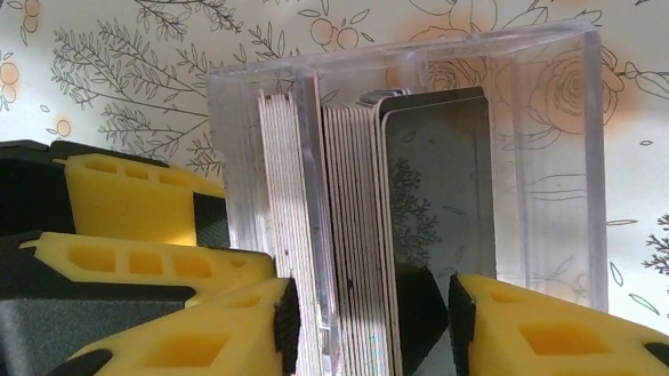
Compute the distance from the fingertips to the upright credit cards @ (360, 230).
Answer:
0.6 inches
